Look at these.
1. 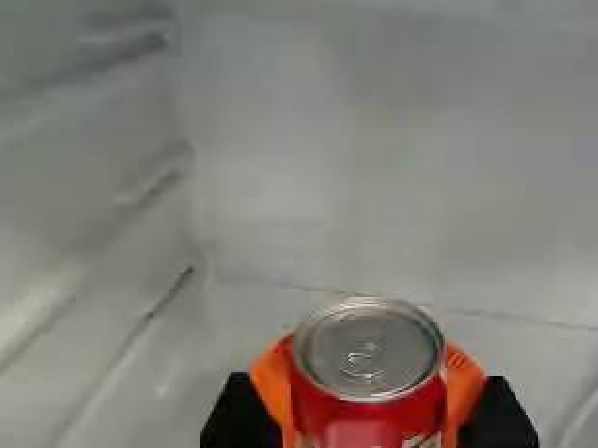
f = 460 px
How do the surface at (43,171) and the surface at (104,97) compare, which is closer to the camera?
the surface at (43,171)

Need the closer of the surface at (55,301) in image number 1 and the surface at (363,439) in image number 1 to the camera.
the surface at (363,439) in image number 1

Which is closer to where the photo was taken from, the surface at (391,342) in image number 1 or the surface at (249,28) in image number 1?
the surface at (391,342) in image number 1

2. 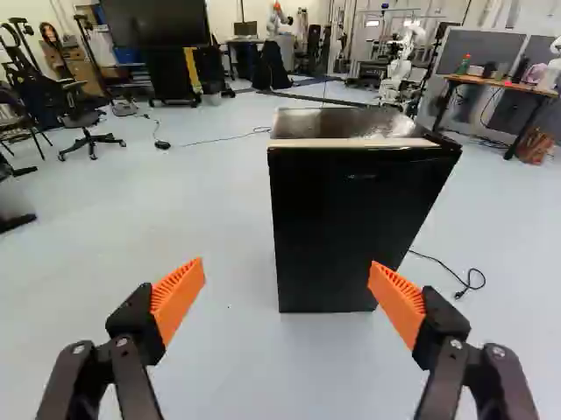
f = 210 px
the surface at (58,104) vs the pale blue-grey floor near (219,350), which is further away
the surface at (58,104)

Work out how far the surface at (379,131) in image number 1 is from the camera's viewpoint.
approx. 0.329 meters

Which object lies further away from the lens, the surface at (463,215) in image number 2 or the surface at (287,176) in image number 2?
the surface at (463,215) in image number 2

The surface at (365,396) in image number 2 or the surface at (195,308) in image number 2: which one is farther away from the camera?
the surface at (195,308) in image number 2

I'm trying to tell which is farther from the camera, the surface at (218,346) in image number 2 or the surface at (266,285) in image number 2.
the surface at (266,285) in image number 2

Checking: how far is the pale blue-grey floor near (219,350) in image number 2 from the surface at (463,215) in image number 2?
approx. 1.859 meters

